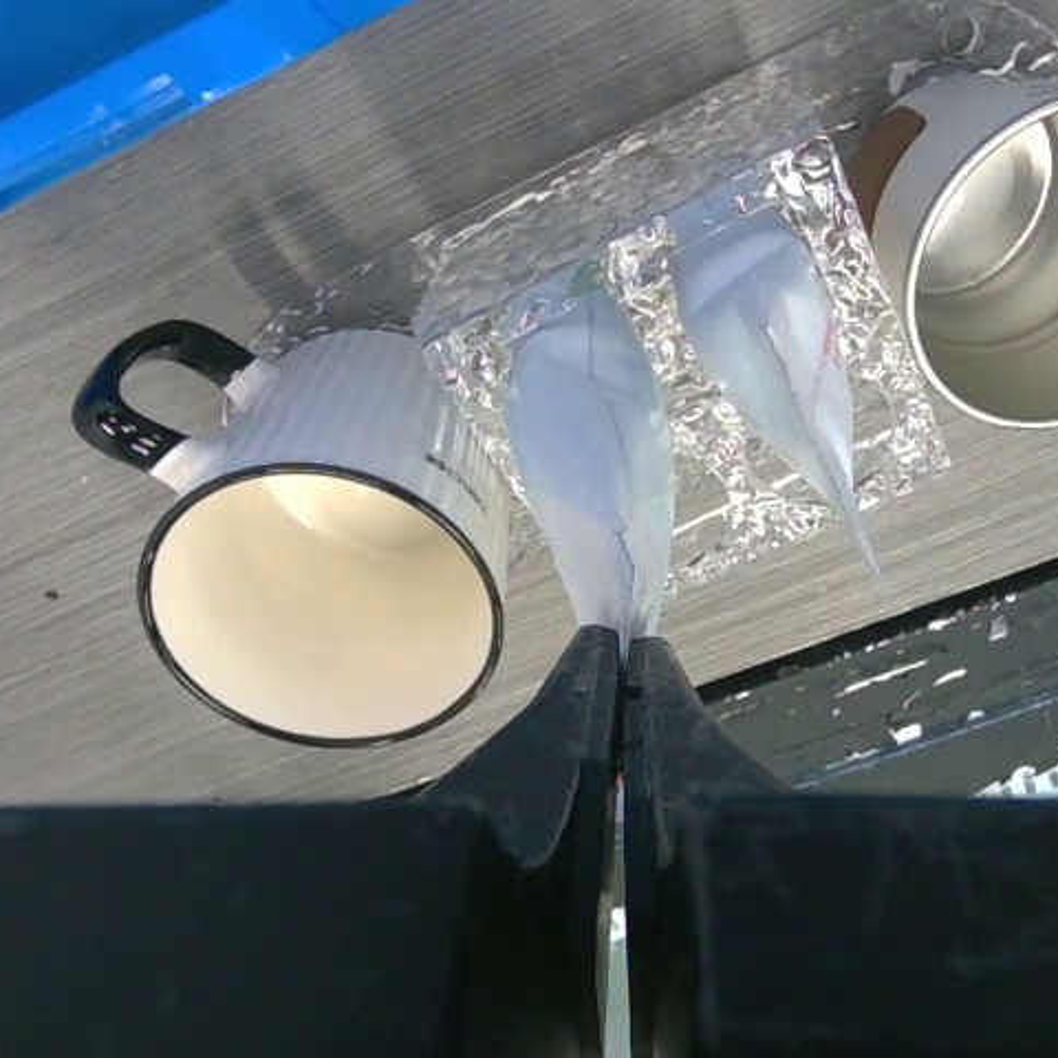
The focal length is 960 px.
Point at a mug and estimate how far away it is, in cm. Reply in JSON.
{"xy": [325, 556], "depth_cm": 31.6}
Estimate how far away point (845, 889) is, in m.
0.032
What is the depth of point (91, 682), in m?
0.370
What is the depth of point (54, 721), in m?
0.380
